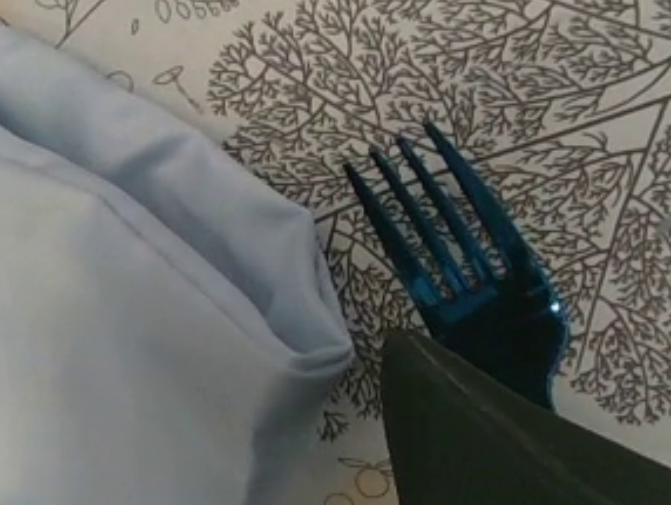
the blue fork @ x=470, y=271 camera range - 18.0 centimetres.
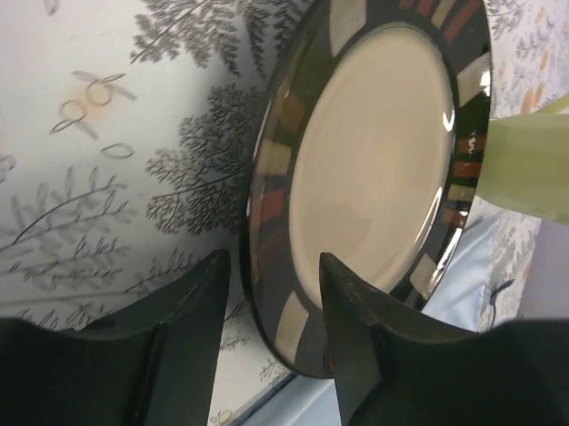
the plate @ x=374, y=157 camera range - 19.1 centimetres.
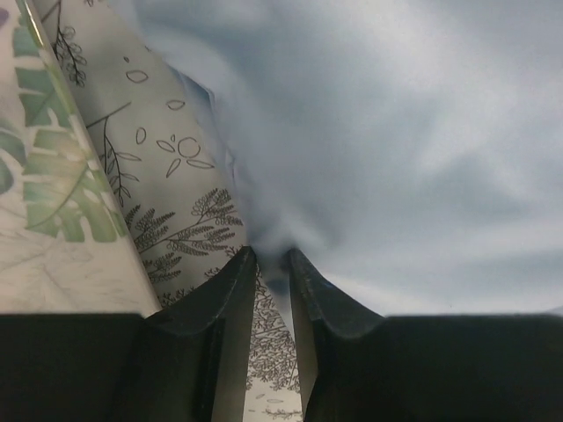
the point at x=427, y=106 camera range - 12.3 centimetres.
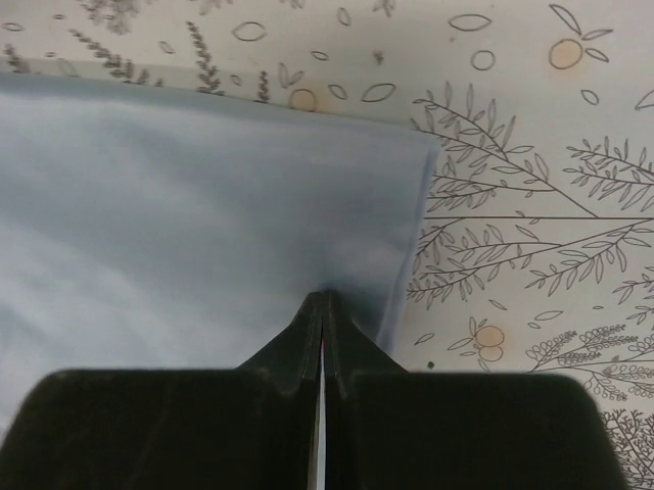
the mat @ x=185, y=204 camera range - 14.9 centimetres.
